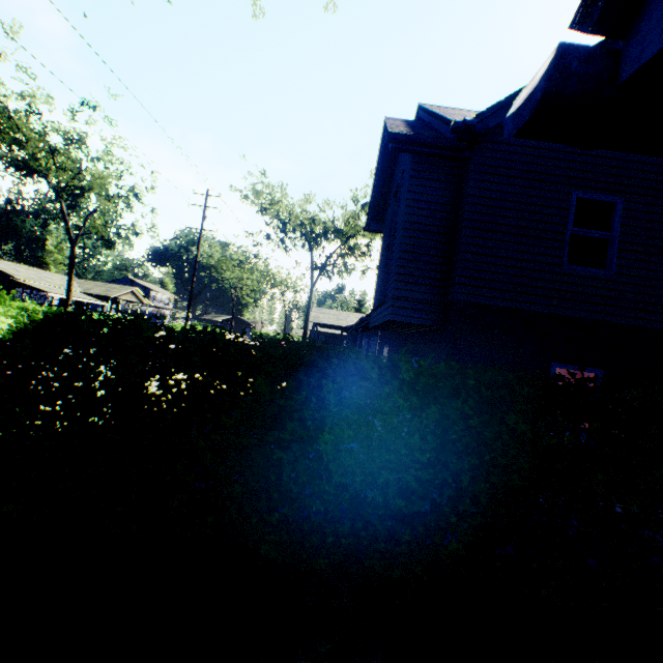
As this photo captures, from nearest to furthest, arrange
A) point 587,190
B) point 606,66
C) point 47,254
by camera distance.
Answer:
point 606,66, point 587,190, point 47,254

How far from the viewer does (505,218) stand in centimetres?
673

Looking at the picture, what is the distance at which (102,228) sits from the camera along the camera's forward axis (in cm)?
3497

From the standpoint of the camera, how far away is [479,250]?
6715 mm

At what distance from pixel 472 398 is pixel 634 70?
3.00 meters

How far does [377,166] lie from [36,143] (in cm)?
3691

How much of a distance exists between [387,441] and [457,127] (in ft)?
20.4

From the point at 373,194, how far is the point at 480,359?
6867 millimetres

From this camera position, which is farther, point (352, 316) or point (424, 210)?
point (352, 316)

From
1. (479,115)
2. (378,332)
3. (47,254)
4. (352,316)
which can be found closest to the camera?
(479,115)

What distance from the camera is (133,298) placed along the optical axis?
54406 mm

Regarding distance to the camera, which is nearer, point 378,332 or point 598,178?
point 598,178

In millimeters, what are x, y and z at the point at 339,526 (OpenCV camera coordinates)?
(70, 1750, 2971)

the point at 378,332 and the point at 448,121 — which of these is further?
the point at 378,332

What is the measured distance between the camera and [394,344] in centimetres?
1247

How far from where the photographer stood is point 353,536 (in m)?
3.30

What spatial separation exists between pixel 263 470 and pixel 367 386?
1287mm

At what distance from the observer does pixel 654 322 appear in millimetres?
6641

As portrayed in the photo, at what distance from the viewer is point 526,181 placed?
6.76 meters

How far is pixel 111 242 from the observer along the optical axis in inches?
1446

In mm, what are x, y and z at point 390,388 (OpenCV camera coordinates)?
(564, 554, 3195)

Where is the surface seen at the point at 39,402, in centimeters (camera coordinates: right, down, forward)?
(-284, 69, 323)

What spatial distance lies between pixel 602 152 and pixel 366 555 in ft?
28.1
